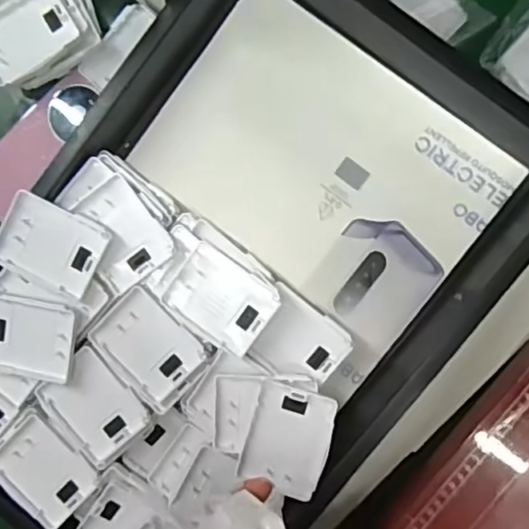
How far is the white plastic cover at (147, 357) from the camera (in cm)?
50.7
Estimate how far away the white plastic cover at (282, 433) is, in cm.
49.1
